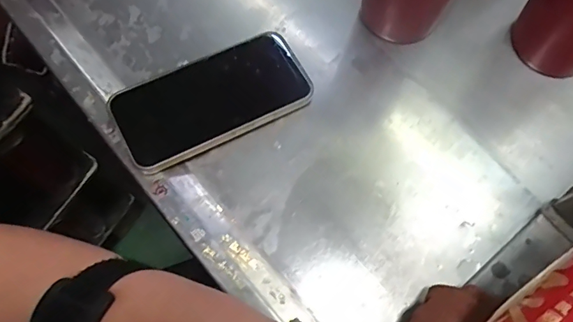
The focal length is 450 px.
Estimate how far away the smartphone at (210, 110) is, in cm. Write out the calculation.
Edge pixels: (122, 138), (300, 64)
True size across the view ≈ 15.7 cm
Size in pixels = sqrt((300 - 122)^2 + (138 - 64)^2) = 193 px
Distance from the camera = focal length * true size / size in pixels = 450 * 15.7 / 193 = 36.6 cm
